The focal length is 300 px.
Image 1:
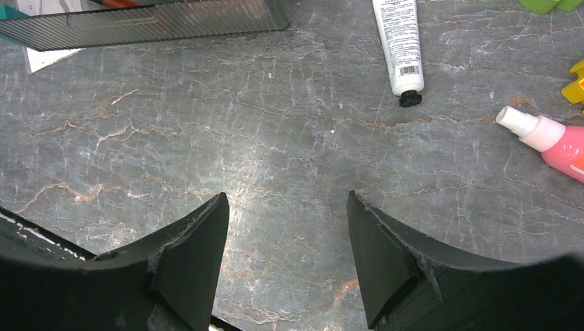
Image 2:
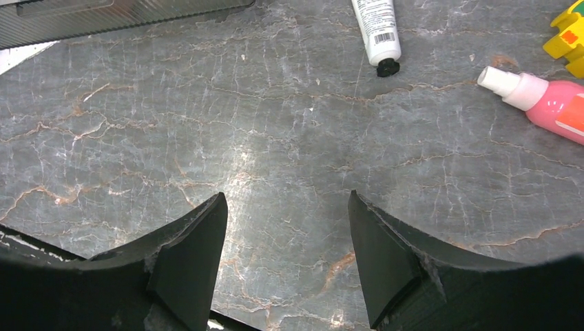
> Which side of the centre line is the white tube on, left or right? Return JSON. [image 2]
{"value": "right"}
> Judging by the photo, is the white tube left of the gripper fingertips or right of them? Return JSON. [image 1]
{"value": "right"}
